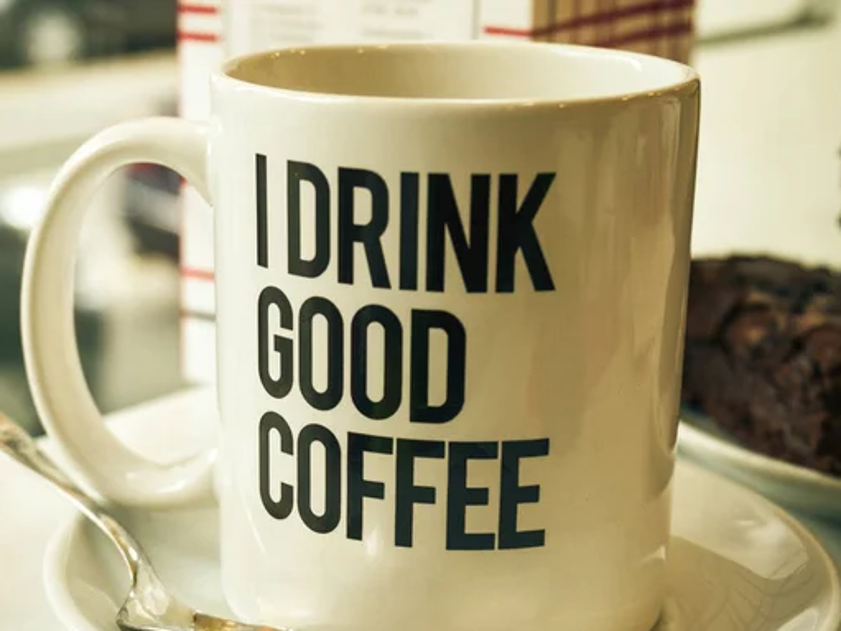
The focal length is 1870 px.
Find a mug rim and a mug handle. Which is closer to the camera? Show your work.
Mug rim: pixel (456, 102), depth: about 30.5 cm
Mug handle: pixel (58, 315), depth: about 36.1 cm
Depths: 30.5 < 36.1
Closer to the camera: mug rim
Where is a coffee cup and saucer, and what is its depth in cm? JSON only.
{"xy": [438, 419], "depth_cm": 31.6}
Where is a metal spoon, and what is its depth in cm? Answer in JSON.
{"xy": [147, 590], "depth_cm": 34.6}
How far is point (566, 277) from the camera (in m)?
0.314
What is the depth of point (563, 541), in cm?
32.7
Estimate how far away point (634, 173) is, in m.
0.315
